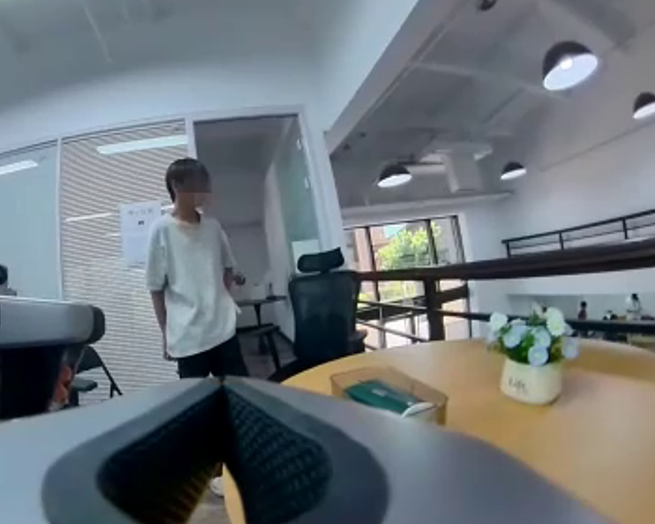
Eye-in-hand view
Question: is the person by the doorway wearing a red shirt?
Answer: no, the shirt is white

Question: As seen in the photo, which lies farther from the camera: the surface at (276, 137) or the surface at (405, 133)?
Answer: Comparing how far the surface at (276, 137) and the surface at (405, 133) are from the camera, the farther is the surface at (405, 133).

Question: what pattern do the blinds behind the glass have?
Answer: thin horizontal stripes

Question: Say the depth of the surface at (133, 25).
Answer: The z-distance from the camera to the surface at (133, 25) is 1.4 meters.

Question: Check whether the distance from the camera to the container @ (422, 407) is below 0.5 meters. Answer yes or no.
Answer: yes

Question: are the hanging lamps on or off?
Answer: on

